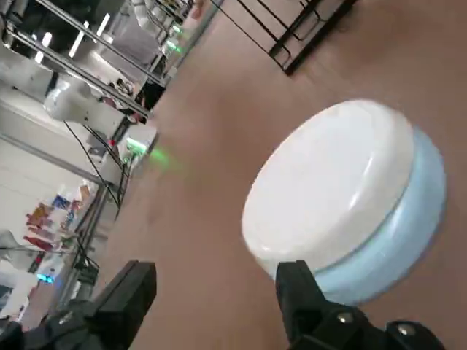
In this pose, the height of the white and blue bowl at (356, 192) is 37mm.
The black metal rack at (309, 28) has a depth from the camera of 473mm.
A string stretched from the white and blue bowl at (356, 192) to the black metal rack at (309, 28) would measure 385mm.
